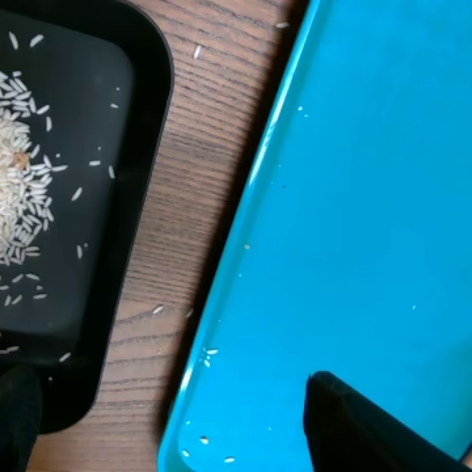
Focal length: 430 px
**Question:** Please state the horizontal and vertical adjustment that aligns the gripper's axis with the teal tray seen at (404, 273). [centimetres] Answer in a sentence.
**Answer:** Shift 13.7 centimeters right and 5.7 centimeters down.

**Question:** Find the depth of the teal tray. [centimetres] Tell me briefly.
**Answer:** Approximately 25.1 centimeters.

